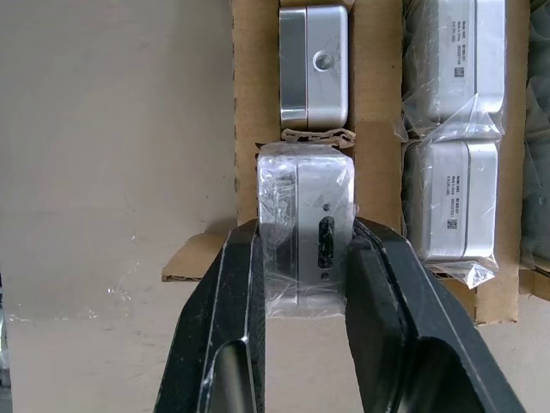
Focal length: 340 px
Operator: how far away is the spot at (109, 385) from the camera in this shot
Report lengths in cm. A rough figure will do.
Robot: about 17 cm
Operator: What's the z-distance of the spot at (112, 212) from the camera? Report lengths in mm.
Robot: about 167 mm
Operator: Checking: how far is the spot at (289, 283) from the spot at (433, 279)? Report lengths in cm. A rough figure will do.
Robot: about 4 cm
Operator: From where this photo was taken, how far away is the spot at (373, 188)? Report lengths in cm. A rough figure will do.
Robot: about 12 cm
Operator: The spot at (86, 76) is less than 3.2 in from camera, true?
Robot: no
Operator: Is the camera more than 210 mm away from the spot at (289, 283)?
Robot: no
